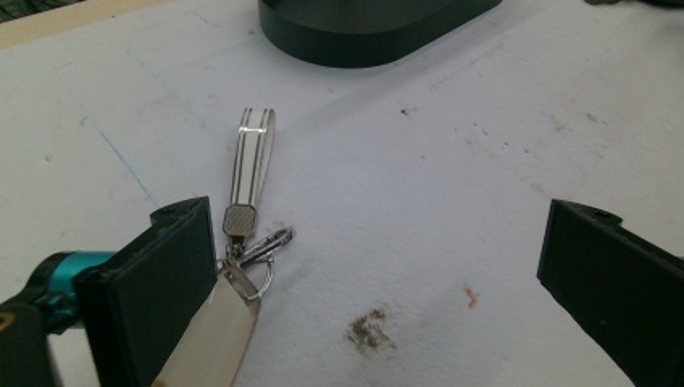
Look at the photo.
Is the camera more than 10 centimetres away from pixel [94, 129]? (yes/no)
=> yes
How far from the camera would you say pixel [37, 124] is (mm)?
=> 229 millimetres
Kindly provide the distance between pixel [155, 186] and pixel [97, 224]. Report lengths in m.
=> 0.036 metres
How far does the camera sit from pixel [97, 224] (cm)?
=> 18.9 centimetres
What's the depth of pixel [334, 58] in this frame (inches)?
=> 10.8 inches
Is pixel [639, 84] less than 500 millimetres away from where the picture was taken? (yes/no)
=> yes
